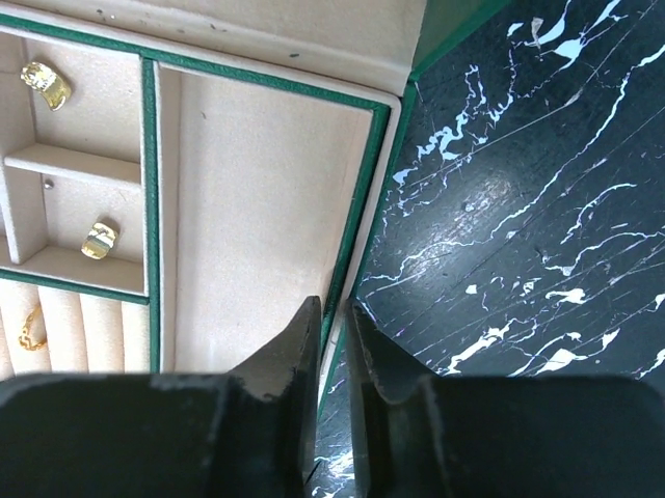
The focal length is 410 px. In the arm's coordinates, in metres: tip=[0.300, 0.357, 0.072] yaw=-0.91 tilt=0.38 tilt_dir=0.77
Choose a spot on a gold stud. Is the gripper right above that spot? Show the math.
Gold stud: at (37, 75)
Spot straight below the gripper: (332, 301)
Gap right in the picture ~ -0.090 m
Gap up in the picture ~ 0.078 m
Picture right, in the arm's axes = (cos(yaw), sin(yaw)) = (cos(-0.91), sin(-0.91)) = (0.614, -0.790)
Picture up, in the arm's axes = (-sin(yaw), cos(yaw)) = (0.790, 0.614)
Move = gap right * picture right + gap up * picture up = -0.090 * (0.614, -0.790) + 0.078 * (0.790, 0.614) = (0.006, 0.119) m
Target = tip + move = (0.300, 0.357) + (0.006, 0.119) = (0.306, 0.476) m
Distance to move = sqrt(0.006**2 + 0.119**2) = 0.119 m
Lined up (within 0.02 m)? 0.119 >= 0.02, so no
